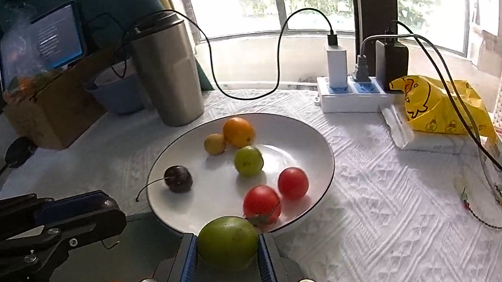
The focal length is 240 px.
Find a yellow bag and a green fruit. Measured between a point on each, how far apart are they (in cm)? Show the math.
Yellow bag: at (422, 108), depth ≈ 18.9 cm
Green fruit: at (229, 241), depth ≈ 11.0 cm
Offset in the image plane ≈ 23.6 cm
Depth offset = 18.9 - 11.0 = 7.9 cm
Distance = √(offset in the image plane² + depth offset²) = √(23.6² + 7.9²) = 24.9 cm
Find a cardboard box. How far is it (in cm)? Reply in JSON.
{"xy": [54, 117], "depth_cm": 35.9}
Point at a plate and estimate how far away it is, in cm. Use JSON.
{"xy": [287, 141], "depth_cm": 25.2}
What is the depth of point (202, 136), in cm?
28.1
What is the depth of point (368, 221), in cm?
17.3
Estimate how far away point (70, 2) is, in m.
0.374
